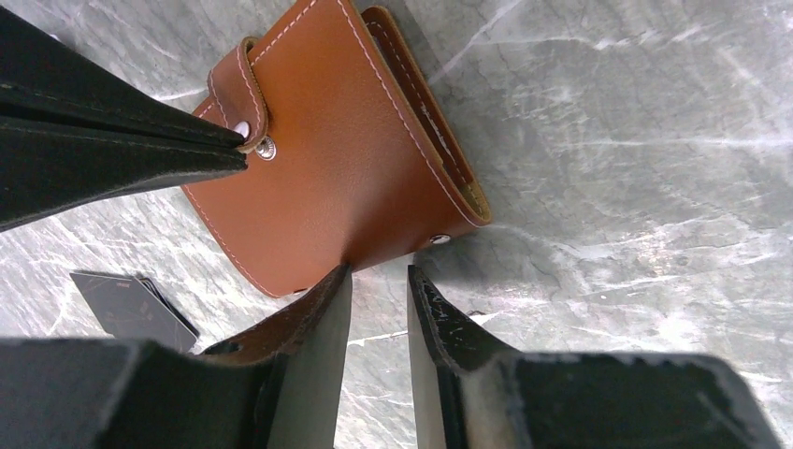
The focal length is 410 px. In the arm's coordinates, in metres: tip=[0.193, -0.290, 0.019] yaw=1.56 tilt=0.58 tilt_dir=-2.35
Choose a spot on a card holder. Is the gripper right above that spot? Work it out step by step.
Card holder: pixel (356, 191)
Spot straight below the gripper: (389, 262)
Offset right in the image ≈ -0.004 m
Offset up in the image ≈ 0.035 m
Image right, in the arm's axes = (cos(yaw), sin(yaw)) = (cos(1.56), sin(1.56)) = (0.011, 1.000)
Image up, in the arm's axes = (-sin(yaw), cos(yaw)) = (-1.000, 0.011)
Move = offset right · image right + offset up · image up = -0.004 · (0.011, 1.000) + 0.035 · (-1.000, 0.011) = (-0.035, -0.004) m
New position = tip + move = (0.193, -0.290) + (-0.035, -0.004) = (0.158, -0.294) m
Length of the move = √((-0.035)² + (-0.004)²) = 0.035 m
Lined up (within 0.02 m)? 0.035 ≥ 0.02, so no
